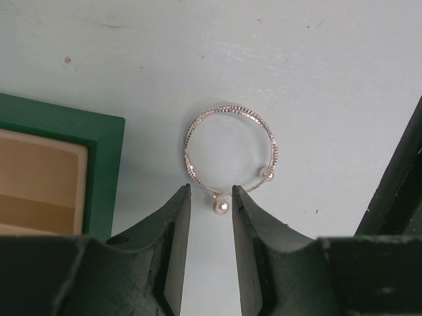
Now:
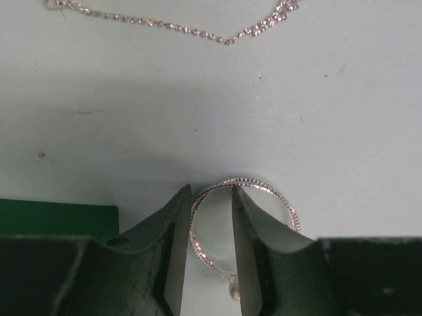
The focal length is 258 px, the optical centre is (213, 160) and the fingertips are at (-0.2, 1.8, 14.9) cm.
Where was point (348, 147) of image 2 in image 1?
[321, 90]
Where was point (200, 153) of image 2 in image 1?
[203, 77]
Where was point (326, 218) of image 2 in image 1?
[299, 154]
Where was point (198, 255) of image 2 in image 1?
[189, 172]
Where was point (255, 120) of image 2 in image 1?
[250, 55]
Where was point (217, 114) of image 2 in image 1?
[221, 46]
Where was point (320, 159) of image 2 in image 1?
[299, 98]
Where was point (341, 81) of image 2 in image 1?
[319, 33]
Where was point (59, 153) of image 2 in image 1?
[83, 61]
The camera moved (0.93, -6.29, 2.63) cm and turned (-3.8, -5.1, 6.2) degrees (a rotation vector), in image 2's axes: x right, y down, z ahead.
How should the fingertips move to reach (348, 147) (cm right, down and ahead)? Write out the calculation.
In image 1: (321, 90)
Lens distortion: small
Without the rotation = (321, 90) rotated by (3.8, 5.1, -6.2) degrees = (342, 54)
Disparity in y = 54 - 147 = -93 px
Pixels from centre = 54 - 160 = -106 px
Depth = (focal length * move down - pixels from centre * move ahead) / disparity = (258 * (-6.29) - (-106) * 2.63) / (-93) = (-1622.82 - (-278.78)) / (-93) = -1344.04 / (-93) = 14.5 cm
Right of the camera = (x - centre x) * depth / focal length = (348 - 213) * 14.5 / 258 = 7.6 cm
Down from the camera = (y - centre y) * depth / focal length = (147 - 160) * 14.5 / 258 = -0.7 cm
Offset = (right, down, depth) - fingertips = (7.6, -0.7, 14.5) - (-0.2, 1.8, 14.9) = (7.8, -2.5, -0.4) cm
Between the fingers? no
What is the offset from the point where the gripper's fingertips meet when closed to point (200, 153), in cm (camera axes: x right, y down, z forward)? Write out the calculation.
In image 1: (203, 77)
Lens distortion: small
Without the rotation = (203, 77) rotated by (3.8, 5.1, -6.2) degrees = (216, 58)
Disparity in y = 58 - 153 = -95 px
Pixels from centre = 58 - 160 = -102 px
Depth = (focal length * move down - pixels from centre * move ahead) / disparity = (258 * (-6.29) - (-102) * 2.63) / (-95) = (-1622.82 - (-268.26)) / (-95) = -1354.56 / (-95) = 14.3 cm
Right of the camera = (x - centre x) * depth / focal length = (200 - 213) * 14.3 / 258 = -0.7 cm
Down from the camera = (y - centre y) * depth / focal length = (153 - 160) * 14.3 / 258 = -0.4 cm
Offset = (right, down, depth) - fingertips = (-0.7, -0.4, 14.3) - (-0.2, 1.8, 14.9) = (-0.5, -2.2, -0.6) cm
Between the fingers? no
